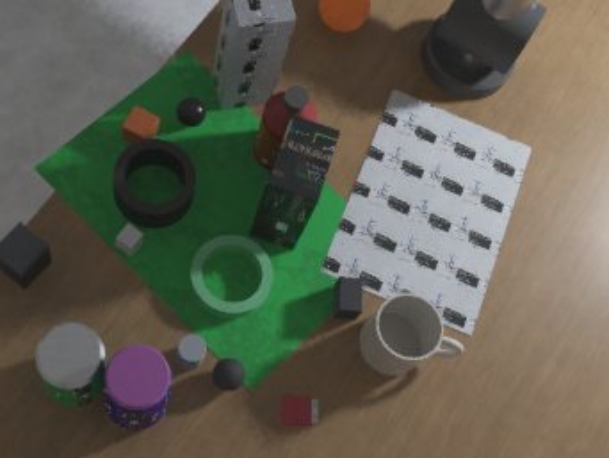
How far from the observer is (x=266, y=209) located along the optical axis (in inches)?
42.62

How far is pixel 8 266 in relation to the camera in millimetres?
1041

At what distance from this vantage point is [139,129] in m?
1.155

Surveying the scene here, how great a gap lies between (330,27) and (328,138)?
29.7cm

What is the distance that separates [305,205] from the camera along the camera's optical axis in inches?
41.12

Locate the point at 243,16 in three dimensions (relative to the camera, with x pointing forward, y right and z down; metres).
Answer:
(1.053, -0.071, -0.245)

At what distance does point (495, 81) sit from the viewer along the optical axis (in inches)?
50.64

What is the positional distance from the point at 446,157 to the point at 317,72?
21.4 cm

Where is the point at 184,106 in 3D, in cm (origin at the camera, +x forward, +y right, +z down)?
(117.8, -15.7, -16.0)

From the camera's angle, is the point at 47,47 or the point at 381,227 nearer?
the point at 381,227

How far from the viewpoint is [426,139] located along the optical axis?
127.0 centimetres

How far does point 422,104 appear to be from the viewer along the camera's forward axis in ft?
4.233

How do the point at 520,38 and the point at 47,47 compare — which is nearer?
the point at 520,38

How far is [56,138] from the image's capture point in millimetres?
1856

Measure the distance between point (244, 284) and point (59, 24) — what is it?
1066 mm

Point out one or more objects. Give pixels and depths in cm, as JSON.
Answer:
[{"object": "block", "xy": [348, 298], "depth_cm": 112.1}, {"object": "can", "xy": [72, 364], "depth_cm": 95.7}]

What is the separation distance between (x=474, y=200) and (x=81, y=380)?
59.0 cm
